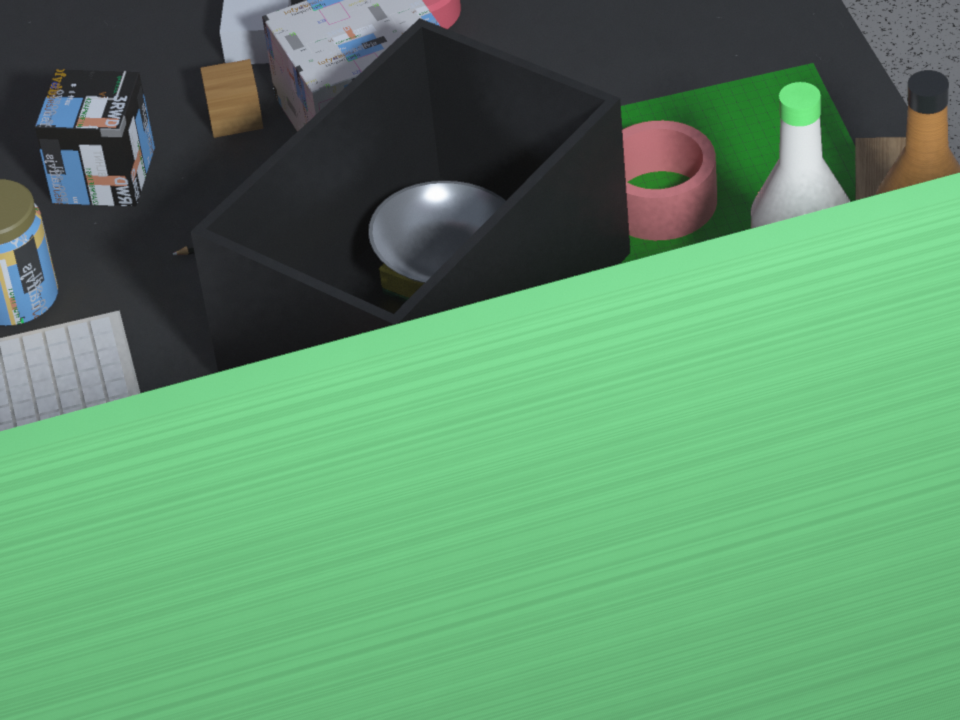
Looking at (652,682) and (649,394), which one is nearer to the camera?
(649,394)

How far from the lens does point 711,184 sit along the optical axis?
2.723 m

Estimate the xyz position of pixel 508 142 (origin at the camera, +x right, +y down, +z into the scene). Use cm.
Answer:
(2.4, -18.1, 271.4)

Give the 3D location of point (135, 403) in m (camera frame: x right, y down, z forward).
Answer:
(-0.207, 0.026, 1.967)

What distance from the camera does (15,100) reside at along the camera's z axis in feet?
9.606

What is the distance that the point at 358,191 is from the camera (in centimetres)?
270.1

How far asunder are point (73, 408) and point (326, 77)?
0.371 m

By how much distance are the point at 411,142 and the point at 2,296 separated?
0.364m

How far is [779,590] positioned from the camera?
7.373ft

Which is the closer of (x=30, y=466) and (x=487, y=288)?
(x=30, y=466)

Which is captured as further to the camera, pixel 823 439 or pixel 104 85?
pixel 104 85

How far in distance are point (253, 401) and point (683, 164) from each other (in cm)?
88.0

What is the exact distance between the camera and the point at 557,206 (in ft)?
8.476

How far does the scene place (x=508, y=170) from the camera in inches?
107.82

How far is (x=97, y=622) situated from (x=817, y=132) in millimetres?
682

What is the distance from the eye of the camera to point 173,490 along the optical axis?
79.04 inches

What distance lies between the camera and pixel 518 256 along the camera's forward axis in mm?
2561
